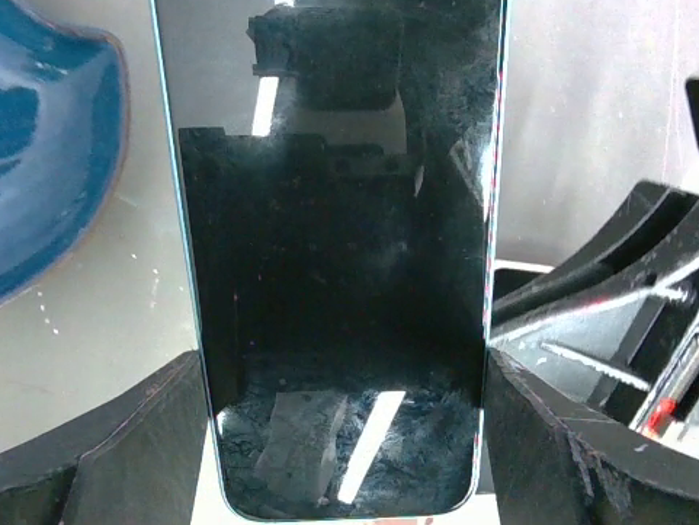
depth to pixel (70, 179): 9.1 in.
pixel (634, 37) / pixel (15, 265) distance: 14.8 in.
viewer distance to pixel (239, 261): 5.0 in.
depth of pixel (638, 105): 14.9 in.
range to pixel (64, 7): 9.5 in.
distance camera to pixel (634, 37): 14.6 in.
